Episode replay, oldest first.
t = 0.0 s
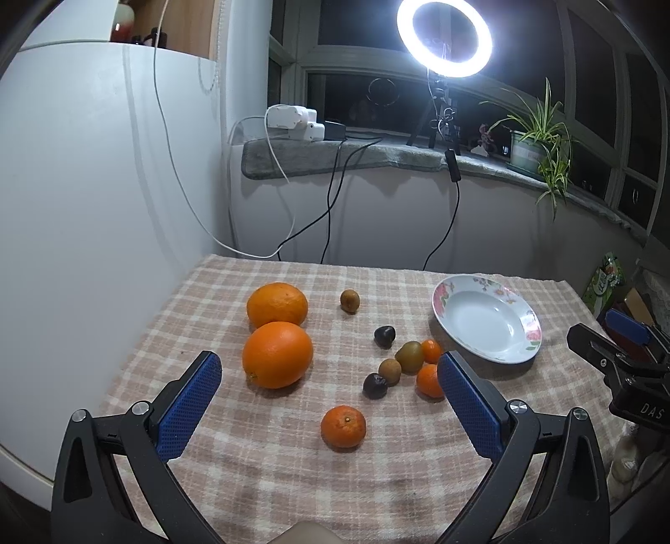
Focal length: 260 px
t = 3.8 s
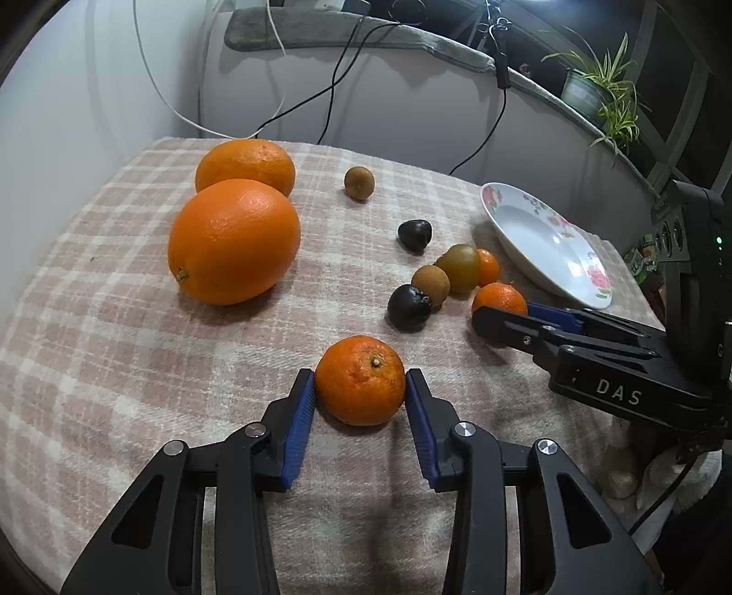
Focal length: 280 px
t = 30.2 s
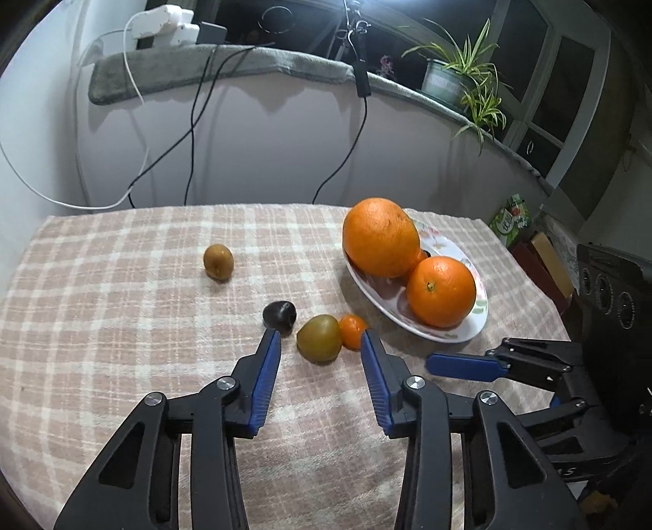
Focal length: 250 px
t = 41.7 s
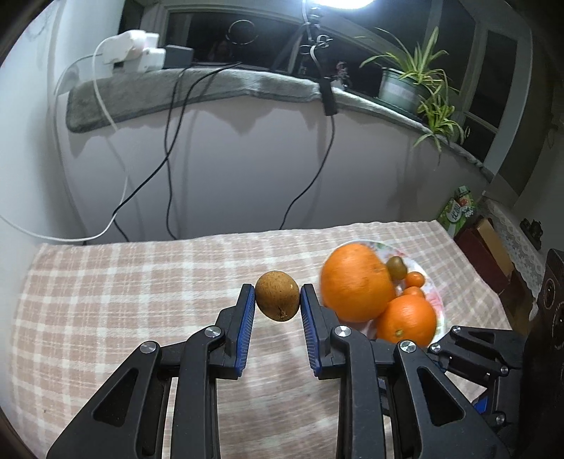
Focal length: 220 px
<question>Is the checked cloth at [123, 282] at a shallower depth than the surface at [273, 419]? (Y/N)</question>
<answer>N</answer>
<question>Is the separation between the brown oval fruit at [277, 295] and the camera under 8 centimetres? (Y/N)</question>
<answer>N</answer>
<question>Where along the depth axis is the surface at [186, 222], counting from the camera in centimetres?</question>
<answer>It's about 42.9 centimetres away.</answer>
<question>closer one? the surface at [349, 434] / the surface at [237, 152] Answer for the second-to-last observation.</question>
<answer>The surface at [349, 434] is closer to the camera.</answer>
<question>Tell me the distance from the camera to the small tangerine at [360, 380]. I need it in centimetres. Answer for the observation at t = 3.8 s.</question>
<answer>Close to 10.2 centimetres.</answer>
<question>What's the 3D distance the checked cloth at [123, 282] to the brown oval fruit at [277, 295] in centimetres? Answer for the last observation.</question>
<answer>I get 18.7 centimetres.</answer>
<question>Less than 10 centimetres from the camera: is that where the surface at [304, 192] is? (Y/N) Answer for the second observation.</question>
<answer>N</answer>
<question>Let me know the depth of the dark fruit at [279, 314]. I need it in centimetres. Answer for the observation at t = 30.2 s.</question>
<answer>Around 17.9 centimetres.</answer>
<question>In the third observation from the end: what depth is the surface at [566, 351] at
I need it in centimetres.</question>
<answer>About 8.9 centimetres.</answer>
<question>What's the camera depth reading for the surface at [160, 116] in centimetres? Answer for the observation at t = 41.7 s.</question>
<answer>It's about 26.6 centimetres away.</answer>
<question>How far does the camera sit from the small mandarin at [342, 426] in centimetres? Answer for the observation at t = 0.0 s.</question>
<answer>Estimated at 18.5 centimetres.</answer>
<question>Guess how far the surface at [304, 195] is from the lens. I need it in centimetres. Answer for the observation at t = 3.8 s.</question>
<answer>About 22.4 centimetres from the camera.</answer>
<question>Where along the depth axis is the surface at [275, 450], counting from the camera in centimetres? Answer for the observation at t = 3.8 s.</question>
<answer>It's about 7.2 centimetres away.</answer>
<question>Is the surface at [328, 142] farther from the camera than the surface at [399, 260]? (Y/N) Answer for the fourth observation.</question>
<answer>Y</answer>
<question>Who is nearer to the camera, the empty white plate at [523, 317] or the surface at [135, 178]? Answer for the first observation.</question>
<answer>I'd say the surface at [135, 178].</answer>
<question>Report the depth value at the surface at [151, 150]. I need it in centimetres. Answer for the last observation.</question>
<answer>Around 30.1 centimetres.</answer>
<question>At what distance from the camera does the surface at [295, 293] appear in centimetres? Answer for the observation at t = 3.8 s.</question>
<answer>It's 16.0 centimetres away.</answer>
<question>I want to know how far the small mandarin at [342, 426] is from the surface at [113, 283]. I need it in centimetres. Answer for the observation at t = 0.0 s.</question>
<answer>About 30.1 centimetres.</answer>
